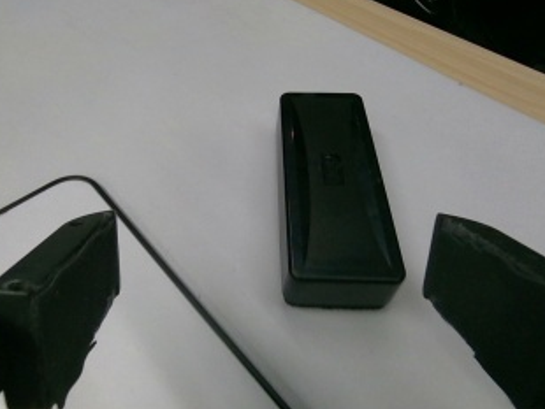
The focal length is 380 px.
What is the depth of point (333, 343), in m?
0.166
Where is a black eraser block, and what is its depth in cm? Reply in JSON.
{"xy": [343, 267], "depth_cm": 15.8}
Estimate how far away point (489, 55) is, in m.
0.320
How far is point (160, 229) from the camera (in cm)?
20.4
